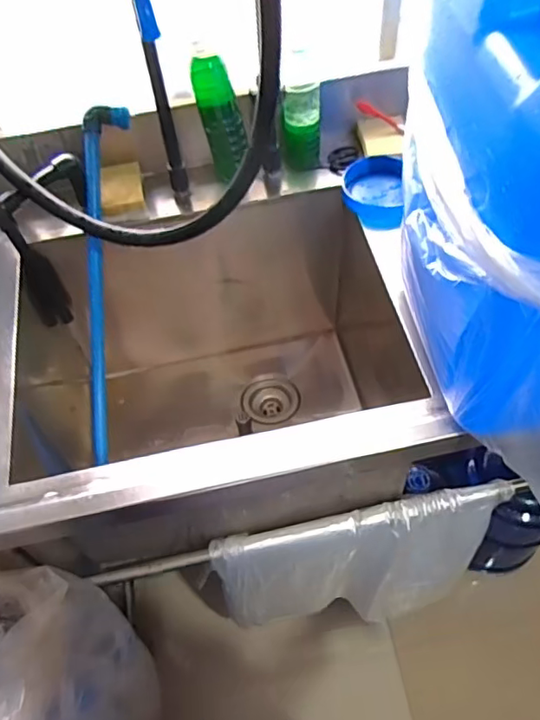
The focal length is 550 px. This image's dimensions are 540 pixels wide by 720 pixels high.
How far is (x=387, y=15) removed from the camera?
0.93 metres

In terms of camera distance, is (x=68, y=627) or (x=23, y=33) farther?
(x=23, y=33)

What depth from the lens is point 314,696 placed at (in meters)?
1.20

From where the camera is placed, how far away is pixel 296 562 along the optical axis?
2.951 ft

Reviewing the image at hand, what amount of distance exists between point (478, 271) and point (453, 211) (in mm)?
59

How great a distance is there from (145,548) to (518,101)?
0.79m

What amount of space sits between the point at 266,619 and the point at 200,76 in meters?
0.92

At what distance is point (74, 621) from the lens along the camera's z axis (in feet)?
2.31

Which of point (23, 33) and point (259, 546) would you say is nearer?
point (259, 546)

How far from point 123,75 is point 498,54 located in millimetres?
793

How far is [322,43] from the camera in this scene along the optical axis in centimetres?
97.3

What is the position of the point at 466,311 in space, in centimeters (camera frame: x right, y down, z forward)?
(18.7, -4.2, 53.0)

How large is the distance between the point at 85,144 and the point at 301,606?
2.864 ft

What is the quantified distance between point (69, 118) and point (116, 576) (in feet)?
2.62

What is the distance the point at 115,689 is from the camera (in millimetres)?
736

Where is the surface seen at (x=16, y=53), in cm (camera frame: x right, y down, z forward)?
(-40.0, -47.6, 95.5)

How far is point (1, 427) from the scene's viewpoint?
0.68 metres

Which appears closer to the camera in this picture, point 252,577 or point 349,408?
point 252,577

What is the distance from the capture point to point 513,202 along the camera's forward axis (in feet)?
1.38

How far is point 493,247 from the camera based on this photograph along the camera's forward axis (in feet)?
1.47

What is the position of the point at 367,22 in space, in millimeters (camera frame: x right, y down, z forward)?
(155, -522, 944)

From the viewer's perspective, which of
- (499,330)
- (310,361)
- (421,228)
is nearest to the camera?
(499,330)

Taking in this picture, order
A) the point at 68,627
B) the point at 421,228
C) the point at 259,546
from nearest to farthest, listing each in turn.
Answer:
1. the point at 421,228
2. the point at 68,627
3. the point at 259,546
